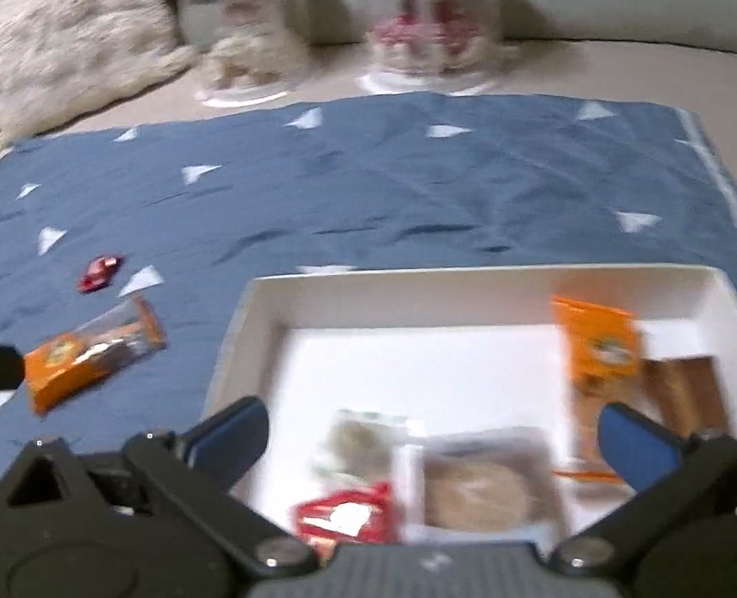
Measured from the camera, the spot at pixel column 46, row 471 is 8 centimetres away.
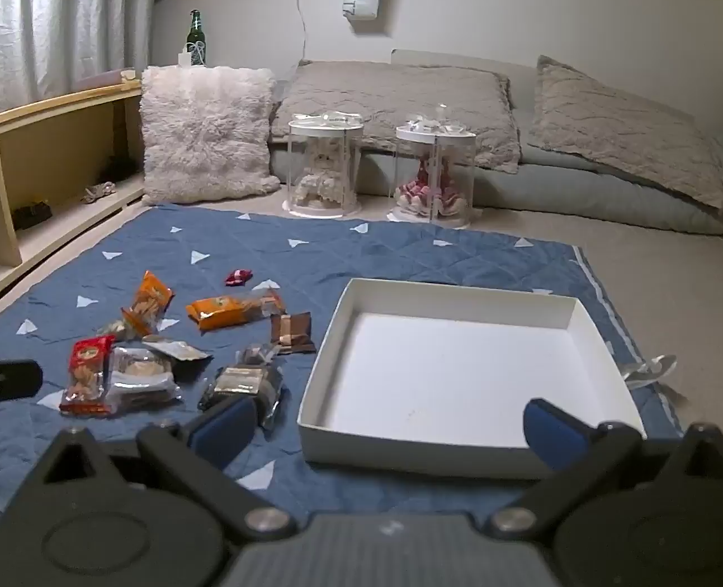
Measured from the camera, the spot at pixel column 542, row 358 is 49 centimetres away.
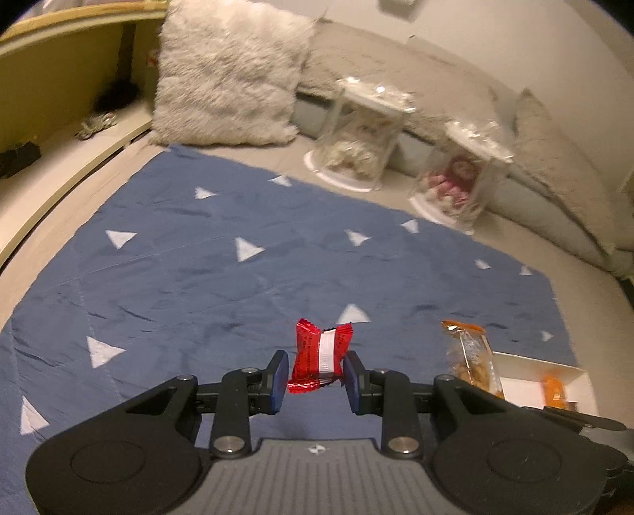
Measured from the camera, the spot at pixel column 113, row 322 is 26 centimetres away.
